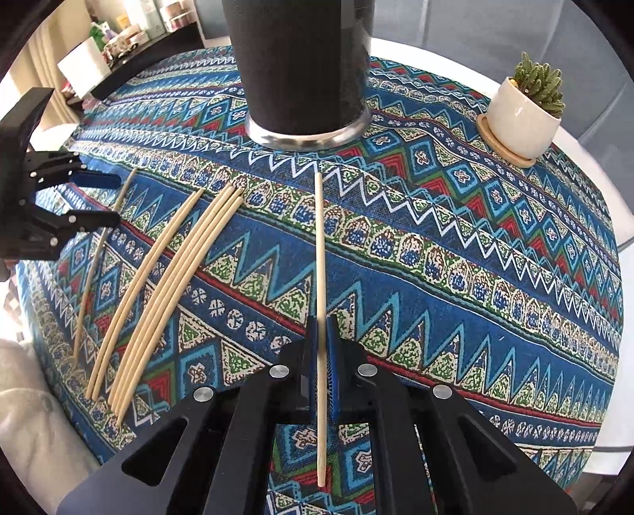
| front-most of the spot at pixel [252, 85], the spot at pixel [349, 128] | spot at pixel [252, 85] |
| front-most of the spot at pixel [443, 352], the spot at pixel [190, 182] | spot at pixel [443, 352] |
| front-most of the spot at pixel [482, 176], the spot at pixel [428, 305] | spot at pixel [428, 305] |
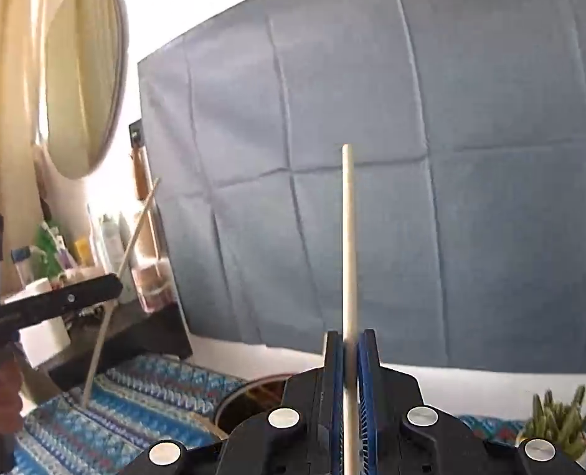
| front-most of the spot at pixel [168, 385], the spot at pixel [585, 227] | spot at pixel [585, 227] |
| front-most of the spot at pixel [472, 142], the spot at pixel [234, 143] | spot at pixel [472, 142] |
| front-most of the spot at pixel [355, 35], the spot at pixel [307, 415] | spot at pixel [307, 415] |
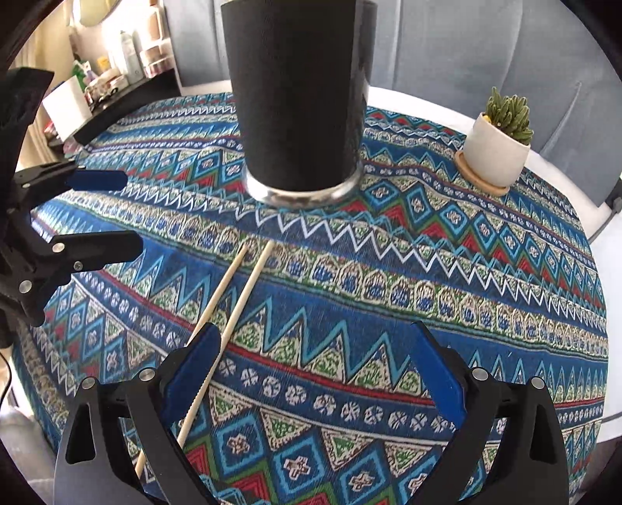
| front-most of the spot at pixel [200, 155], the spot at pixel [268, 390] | spot at pixel [268, 390] |
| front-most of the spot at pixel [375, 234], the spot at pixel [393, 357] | spot at pixel [393, 357] |
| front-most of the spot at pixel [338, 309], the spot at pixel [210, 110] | spot at pixel [338, 309] |
